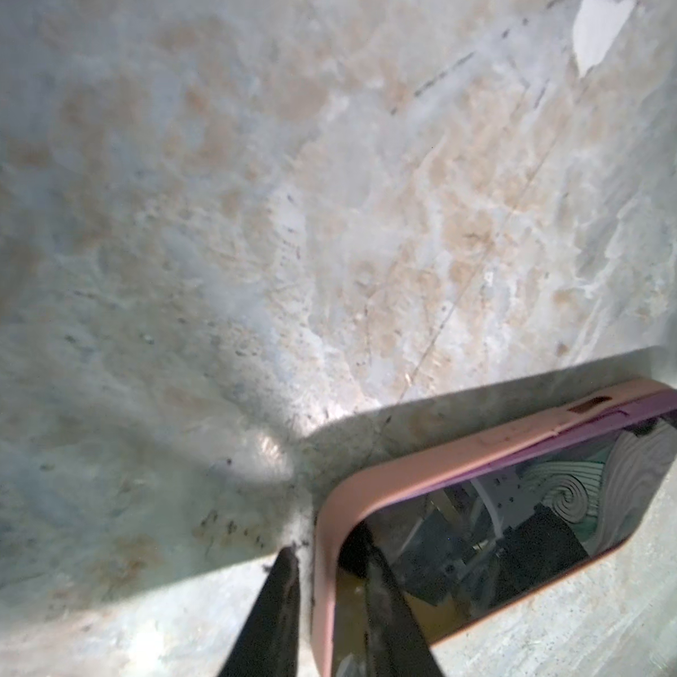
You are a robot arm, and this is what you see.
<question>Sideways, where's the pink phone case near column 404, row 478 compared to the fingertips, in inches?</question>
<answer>0.8 to the right</answer>
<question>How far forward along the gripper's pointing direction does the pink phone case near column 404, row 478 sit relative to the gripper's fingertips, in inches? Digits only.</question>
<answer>0.4</answer>
